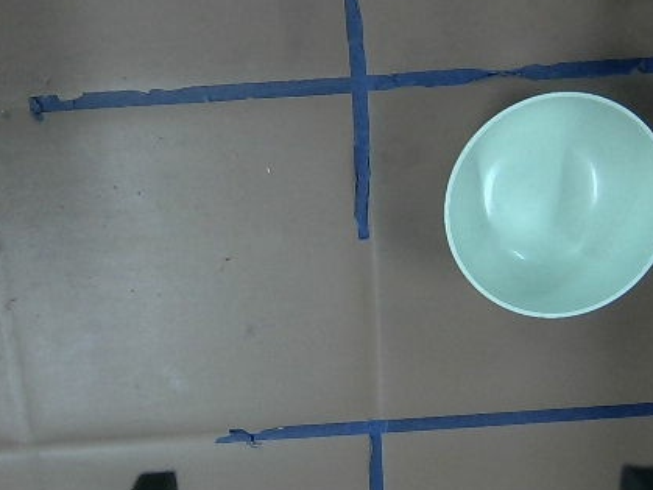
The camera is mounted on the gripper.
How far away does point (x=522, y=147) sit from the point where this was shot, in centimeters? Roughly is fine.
45

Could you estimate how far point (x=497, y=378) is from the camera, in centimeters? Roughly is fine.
50

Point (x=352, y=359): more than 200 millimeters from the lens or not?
yes

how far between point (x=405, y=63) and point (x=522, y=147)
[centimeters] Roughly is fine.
9

